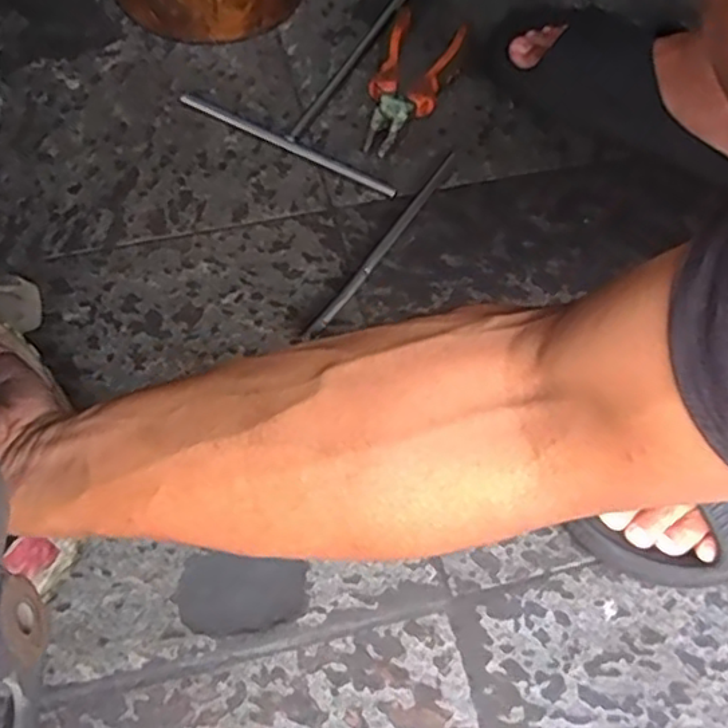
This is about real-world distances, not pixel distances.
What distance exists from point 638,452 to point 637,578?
0.273 metres

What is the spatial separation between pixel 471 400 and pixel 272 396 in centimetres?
8.0

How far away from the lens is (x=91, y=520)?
0.318 metres

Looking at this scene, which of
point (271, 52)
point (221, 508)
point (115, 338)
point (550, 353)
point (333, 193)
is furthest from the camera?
point (271, 52)

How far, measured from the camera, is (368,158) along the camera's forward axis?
0.599 meters

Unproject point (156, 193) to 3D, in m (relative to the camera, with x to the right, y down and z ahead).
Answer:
(-0.161, -0.131, 0.574)

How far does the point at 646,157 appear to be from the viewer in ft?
2.018

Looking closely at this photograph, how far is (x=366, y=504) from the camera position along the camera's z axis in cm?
27.0

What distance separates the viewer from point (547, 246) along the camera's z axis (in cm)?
57.0

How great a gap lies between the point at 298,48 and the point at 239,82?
0.211ft

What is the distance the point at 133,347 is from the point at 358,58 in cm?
32.3

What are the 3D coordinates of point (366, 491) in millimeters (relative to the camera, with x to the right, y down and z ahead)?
(1, 45, 270)

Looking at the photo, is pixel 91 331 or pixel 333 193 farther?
pixel 333 193

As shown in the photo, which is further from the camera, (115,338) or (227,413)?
(115,338)

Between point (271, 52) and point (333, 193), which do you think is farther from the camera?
point (271, 52)

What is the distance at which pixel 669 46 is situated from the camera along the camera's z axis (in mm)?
572

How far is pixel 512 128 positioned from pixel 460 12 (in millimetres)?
140

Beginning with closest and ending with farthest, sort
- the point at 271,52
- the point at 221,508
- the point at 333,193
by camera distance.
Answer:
the point at 221,508, the point at 333,193, the point at 271,52

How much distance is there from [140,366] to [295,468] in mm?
261

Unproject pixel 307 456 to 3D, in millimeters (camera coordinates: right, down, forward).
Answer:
(-21, 34, 279)

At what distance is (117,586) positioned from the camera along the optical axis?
439mm

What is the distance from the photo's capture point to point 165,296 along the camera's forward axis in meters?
0.531

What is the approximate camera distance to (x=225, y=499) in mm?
294
